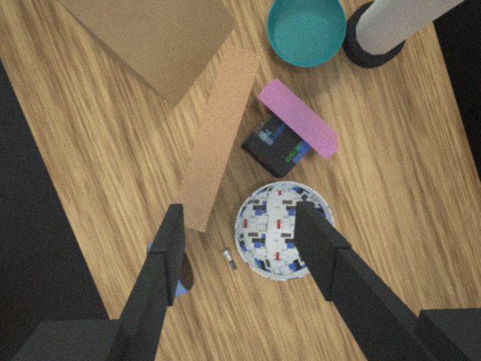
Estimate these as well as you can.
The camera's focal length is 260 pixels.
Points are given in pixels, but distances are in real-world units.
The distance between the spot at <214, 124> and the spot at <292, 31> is 20.5cm.
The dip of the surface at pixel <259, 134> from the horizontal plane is 0 deg.
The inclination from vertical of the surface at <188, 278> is 1 deg.
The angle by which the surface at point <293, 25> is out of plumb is 90 deg.
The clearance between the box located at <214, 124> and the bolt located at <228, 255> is 5.1cm.
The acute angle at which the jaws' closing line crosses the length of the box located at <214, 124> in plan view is 71 deg.
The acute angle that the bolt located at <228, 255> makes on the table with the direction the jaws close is 64 deg.
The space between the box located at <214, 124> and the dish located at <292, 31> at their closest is 4.0cm.
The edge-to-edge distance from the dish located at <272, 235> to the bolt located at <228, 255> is 2.2cm.
